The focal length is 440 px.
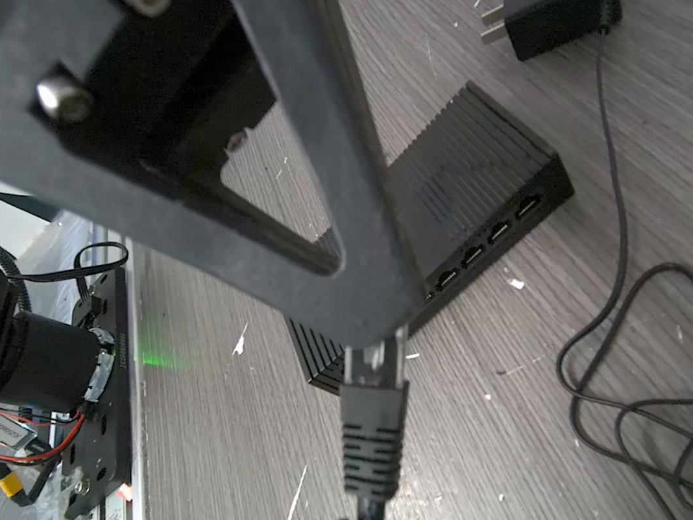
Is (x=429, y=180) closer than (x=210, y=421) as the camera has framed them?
Yes

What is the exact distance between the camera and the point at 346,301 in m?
0.078

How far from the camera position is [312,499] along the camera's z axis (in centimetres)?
20.3

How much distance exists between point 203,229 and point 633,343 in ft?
0.483

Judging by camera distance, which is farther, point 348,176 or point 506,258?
point 506,258

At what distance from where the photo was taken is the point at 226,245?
0.265 feet

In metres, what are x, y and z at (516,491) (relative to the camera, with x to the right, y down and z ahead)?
(0.063, 0.080, 0.149)

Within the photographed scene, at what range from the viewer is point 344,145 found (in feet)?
0.243

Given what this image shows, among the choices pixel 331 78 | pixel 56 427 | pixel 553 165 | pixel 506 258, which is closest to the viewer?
pixel 331 78

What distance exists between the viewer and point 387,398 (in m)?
0.082

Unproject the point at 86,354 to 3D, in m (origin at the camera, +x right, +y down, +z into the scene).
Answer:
(-0.195, 0.069, 0.344)

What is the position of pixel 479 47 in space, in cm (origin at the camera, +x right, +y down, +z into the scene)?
(7.7, -11.2, 25.6)

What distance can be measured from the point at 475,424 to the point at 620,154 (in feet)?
0.400

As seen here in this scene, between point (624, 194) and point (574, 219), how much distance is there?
0.020 metres

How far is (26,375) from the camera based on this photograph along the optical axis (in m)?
0.315

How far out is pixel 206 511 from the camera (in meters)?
0.245

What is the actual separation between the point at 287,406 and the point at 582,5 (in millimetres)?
233

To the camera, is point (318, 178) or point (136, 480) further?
point (136, 480)

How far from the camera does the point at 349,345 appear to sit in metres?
0.080

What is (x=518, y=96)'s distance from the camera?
0.738 feet

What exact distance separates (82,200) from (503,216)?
146mm

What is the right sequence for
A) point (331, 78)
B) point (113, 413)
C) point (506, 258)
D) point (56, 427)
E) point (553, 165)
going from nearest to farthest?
point (331, 78) → point (553, 165) → point (506, 258) → point (113, 413) → point (56, 427)

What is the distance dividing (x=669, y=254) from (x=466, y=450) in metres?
0.104
